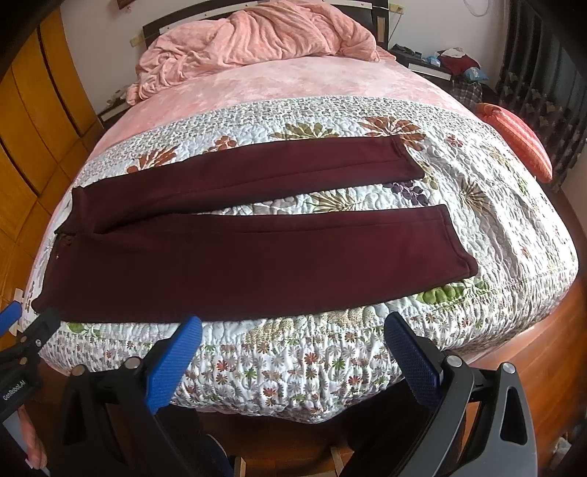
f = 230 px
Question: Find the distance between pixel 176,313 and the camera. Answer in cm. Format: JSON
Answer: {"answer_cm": 26.0}

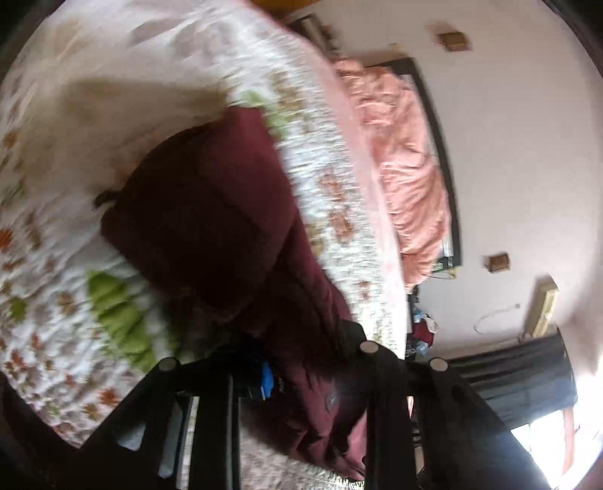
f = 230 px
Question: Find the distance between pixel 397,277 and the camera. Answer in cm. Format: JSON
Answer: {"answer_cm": 118.0}

